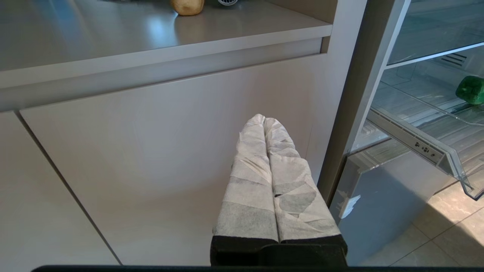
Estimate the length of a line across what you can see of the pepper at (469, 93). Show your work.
Physical size ≈ 8.6 cm
Edges: (469, 75), (469, 104)
Size in the image = 104 − 75 = 29 px
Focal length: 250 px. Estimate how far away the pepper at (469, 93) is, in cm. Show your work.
Distance from the camera = focal length × physical size ÷ size in the image = 250 × 8.6 ÷ 29 = 74.1 cm
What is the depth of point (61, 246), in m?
0.412
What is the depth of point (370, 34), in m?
0.428
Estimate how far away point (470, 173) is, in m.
0.471
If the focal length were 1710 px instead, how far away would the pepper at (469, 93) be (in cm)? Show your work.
Distance from the camera = focal length × physical size ÷ size in the image = 1710 × 8.6 ÷ 29 = 507.1 cm
